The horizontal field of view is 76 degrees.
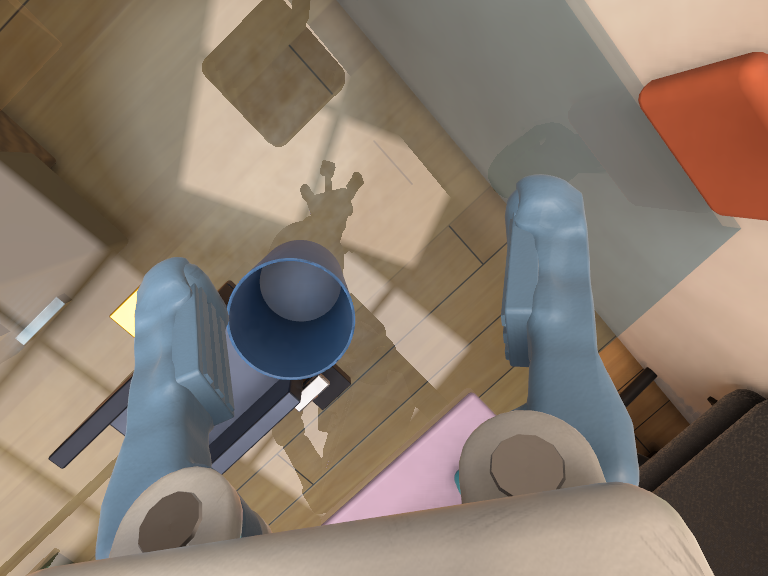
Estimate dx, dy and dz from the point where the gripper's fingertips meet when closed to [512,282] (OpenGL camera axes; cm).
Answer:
(3.0, -0.8, 3.3)

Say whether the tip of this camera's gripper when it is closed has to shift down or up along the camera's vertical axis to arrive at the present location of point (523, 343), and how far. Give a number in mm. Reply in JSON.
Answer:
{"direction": "down", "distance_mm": 19}

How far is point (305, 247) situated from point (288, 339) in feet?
0.270

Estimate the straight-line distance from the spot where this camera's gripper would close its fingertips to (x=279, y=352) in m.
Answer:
0.287

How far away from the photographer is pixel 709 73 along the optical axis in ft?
1.221

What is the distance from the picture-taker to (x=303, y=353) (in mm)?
397

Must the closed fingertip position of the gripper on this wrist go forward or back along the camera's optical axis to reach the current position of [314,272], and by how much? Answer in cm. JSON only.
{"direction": "forward", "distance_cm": 33.9}

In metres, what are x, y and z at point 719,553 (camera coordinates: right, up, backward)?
(0.444, -0.352, -0.648)

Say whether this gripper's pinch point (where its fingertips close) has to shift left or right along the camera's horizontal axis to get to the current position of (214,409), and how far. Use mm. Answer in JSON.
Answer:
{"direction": "left", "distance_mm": 28}

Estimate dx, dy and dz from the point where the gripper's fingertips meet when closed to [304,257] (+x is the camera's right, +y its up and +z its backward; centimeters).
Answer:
(-5.0, 1.3, -22.4)

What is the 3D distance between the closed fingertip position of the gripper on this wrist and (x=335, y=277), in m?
0.220

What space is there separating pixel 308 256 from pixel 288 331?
0.358ft

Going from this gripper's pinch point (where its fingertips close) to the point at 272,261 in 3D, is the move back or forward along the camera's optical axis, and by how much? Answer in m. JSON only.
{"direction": "forward", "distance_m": 0.211}

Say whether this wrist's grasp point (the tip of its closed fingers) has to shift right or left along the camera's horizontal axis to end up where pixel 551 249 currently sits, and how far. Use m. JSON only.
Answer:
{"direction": "right", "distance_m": 0.039}

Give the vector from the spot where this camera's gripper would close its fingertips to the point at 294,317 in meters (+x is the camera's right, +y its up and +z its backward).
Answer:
(-0.079, -0.037, -0.347)

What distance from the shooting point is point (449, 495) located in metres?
0.532

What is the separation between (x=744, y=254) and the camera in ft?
1.777

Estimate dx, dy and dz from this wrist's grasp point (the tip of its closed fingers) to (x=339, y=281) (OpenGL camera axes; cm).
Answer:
(-2.4, -0.4, -22.0)

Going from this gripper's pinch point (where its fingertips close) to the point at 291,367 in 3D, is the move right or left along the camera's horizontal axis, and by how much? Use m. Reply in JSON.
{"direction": "left", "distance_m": 0.063}

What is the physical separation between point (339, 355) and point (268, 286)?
0.139 m
